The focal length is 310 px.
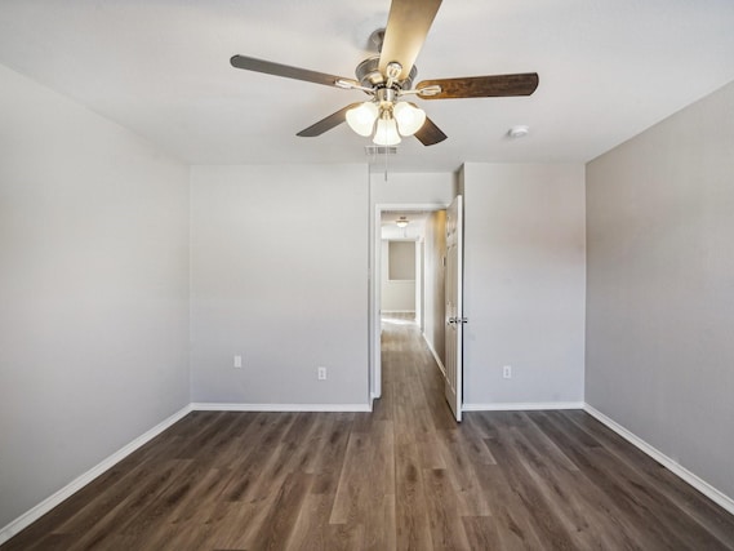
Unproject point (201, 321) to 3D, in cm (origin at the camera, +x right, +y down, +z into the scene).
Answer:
(-162, 46, 315)

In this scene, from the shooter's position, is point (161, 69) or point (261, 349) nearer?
point (161, 69)

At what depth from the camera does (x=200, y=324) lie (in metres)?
3.15

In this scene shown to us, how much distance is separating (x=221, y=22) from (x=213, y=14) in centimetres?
4

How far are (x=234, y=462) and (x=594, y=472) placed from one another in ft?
8.11

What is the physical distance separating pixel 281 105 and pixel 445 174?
73.2 inches

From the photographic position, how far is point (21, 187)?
1.77 metres

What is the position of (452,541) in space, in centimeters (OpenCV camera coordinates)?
(43, 132, 151)

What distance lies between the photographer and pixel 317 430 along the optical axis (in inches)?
105

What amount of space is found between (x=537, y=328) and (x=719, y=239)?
4.90 ft

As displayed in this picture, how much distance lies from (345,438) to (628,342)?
7.97ft

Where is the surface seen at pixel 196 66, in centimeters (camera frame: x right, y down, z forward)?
(-87, -108, 165)

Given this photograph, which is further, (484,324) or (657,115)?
(484,324)

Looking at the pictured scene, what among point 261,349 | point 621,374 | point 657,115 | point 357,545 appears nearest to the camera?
point 357,545

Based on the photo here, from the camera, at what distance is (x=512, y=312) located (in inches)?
116

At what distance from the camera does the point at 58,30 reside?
145cm

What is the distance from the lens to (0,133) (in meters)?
1.68

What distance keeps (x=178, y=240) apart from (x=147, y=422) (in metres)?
1.56

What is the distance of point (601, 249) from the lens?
2663mm

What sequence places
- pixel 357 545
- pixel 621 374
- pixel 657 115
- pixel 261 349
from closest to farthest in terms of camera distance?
pixel 357 545 < pixel 657 115 < pixel 621 374 < pixel 261 349

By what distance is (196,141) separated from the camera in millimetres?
2583

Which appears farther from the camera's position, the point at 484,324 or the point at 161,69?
the point at 484,324

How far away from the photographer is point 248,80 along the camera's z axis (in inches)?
68.7
